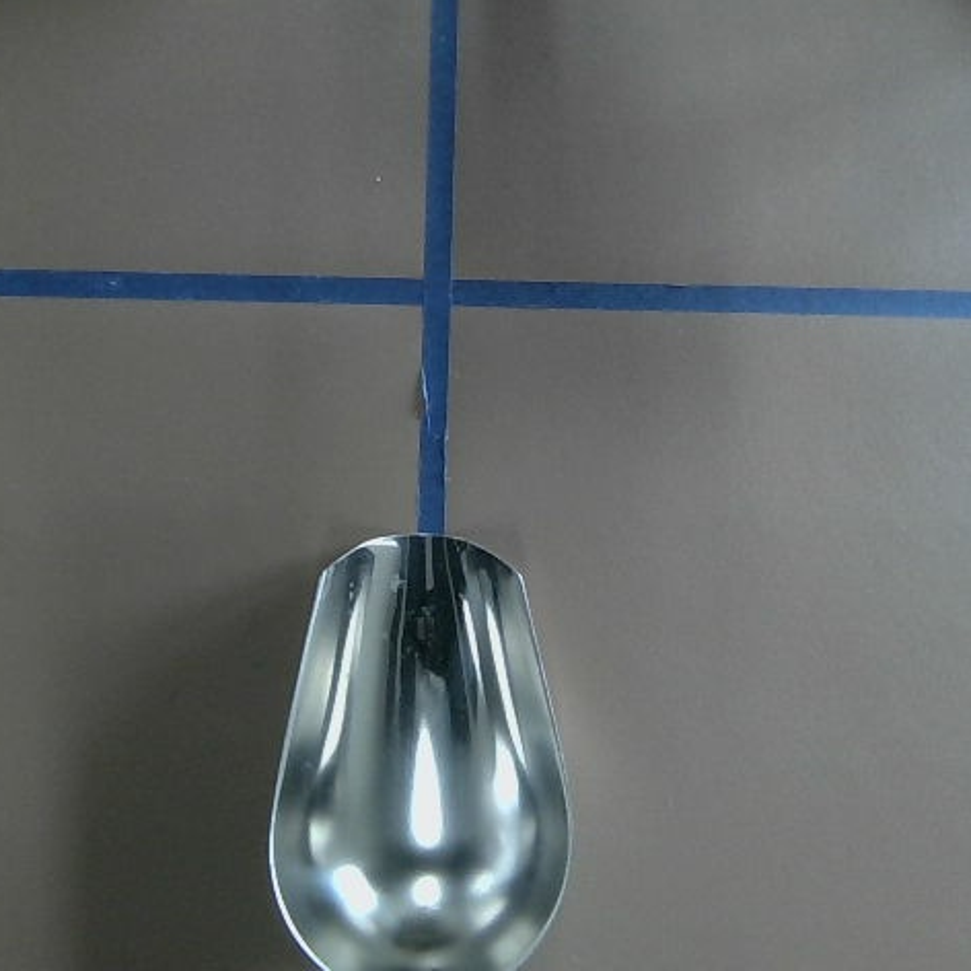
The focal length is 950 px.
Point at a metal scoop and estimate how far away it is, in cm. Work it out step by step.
Location: (420, 815)
Opposite edges: (282, 752), (560, 752)
Size in pixels = 560 − 282 = 278 px
True size ≈ 9.3 cm
Distance = focal length × true size ÷ size in pixels = 950 × 9.3 ÷ 278 = 31.8 cm
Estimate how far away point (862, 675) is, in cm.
34.9
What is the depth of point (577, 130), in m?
0.35
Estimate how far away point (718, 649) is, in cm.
34.8
